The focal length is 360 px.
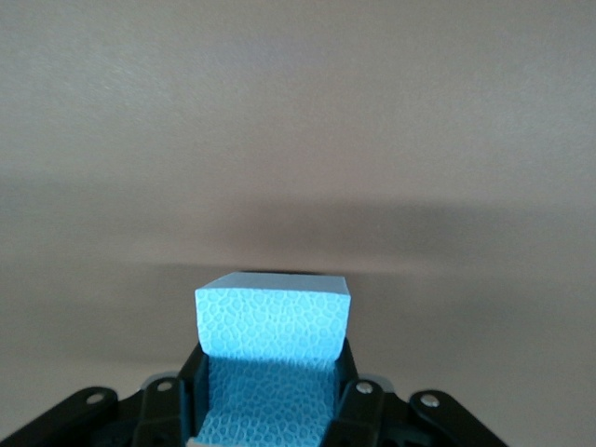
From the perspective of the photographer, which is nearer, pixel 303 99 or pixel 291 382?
pixel 291 382

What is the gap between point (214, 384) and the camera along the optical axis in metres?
0.140

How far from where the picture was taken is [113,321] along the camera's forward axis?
200 millimetres

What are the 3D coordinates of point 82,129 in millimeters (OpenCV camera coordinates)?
(-110, -48, 180)

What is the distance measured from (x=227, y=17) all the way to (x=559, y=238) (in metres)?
0.212

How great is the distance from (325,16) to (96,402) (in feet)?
0.604

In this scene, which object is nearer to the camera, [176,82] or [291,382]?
[291,382]

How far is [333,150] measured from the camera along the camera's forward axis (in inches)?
7.35

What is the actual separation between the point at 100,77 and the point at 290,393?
0.171m

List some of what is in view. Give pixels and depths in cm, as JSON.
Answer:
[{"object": "blue block", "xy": [273, 327], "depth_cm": 14.0}]

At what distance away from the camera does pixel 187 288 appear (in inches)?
7.78

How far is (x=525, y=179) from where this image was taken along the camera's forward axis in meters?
0.194

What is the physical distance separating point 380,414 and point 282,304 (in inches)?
2.07

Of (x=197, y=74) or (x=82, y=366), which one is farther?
(x=82, y=366)

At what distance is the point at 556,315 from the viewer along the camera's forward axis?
0.210m

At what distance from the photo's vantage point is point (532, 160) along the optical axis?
0.192 m

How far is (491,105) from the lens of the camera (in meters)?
0.186

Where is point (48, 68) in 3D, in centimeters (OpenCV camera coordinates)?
(-12.2, -7.6, 17.4)
